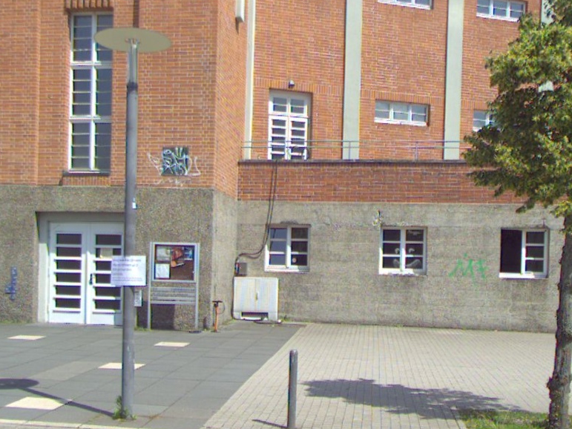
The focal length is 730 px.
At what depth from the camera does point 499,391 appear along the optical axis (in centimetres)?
949

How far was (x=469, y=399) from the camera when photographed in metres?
8.88

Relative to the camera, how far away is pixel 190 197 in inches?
644

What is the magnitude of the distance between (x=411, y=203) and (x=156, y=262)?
6.76 m

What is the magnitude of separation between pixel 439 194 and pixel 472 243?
1421 mm

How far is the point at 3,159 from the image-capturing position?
16938 millimetres

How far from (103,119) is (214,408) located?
34.7 feet

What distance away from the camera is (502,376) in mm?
10733

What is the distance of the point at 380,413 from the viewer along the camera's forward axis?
26.3 ft

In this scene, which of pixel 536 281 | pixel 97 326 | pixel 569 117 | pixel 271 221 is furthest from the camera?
pixel 271 221

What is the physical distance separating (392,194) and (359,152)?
10.3ft

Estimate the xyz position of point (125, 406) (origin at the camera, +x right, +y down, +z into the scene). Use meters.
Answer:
(-1.72, 1.97, 7.62)

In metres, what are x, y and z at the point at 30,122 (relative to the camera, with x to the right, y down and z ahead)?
(-5.93, -2.02, 16.96)

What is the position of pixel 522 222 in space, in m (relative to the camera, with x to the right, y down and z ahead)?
(5.84, 0.20, 18.40)

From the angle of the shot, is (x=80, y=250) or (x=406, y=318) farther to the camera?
(x=406, y=318)

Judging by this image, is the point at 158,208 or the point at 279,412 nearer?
the point at 279,412

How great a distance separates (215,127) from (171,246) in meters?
2.97

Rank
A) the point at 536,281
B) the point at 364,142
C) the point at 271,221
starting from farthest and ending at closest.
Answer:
the point at 364,142
the point at 271,221
the point at 536,281

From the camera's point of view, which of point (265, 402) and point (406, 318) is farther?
point (406, 318)

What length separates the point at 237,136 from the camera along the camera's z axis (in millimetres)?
19857

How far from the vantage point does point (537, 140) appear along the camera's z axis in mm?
7618

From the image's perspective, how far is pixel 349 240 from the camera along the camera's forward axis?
18.8m

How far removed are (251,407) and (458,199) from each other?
11834 mm
